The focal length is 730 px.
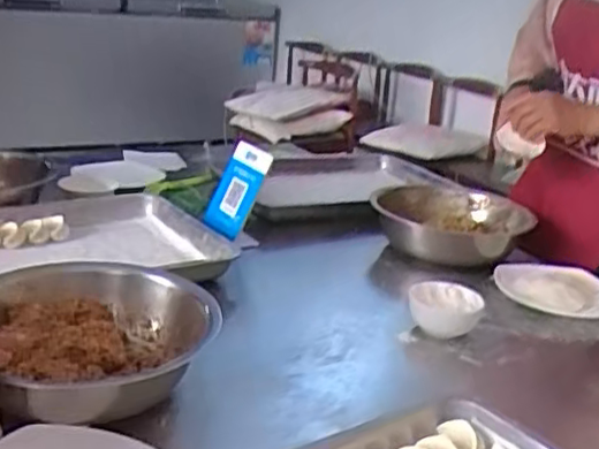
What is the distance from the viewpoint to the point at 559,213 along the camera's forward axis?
1.326 m

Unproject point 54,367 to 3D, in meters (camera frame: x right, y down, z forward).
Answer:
(-0.268, 0.157, 0.789)

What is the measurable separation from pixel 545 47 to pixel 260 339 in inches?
31.33

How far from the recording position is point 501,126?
120.0 centimetres

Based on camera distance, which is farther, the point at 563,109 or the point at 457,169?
the point at 457,169

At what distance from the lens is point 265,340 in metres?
0.974

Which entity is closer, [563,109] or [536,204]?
[563,109]

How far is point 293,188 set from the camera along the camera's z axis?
5.724 ft

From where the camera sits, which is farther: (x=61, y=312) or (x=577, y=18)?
(x=577, y=18)

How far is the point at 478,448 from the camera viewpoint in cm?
73.1

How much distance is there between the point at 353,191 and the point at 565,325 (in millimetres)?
810

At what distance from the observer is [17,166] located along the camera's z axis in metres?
1.398

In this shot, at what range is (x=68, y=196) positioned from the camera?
4.414 feet

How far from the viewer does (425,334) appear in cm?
101.8

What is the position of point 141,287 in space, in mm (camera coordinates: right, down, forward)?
(-203, 81, 929)

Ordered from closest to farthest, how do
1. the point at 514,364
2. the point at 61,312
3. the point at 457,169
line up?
the point at 61,312 < the point at 514,364 < the point at 457,169

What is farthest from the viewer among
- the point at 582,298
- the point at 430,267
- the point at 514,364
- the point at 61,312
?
the point at 430,267

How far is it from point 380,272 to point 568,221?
369 millimetres

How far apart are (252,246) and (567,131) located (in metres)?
0.566

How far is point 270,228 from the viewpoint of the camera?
4.704 ft

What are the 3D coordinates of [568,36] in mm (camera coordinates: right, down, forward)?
(464, -325, 1272)

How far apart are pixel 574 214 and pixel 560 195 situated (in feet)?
0.177

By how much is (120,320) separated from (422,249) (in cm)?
53.7
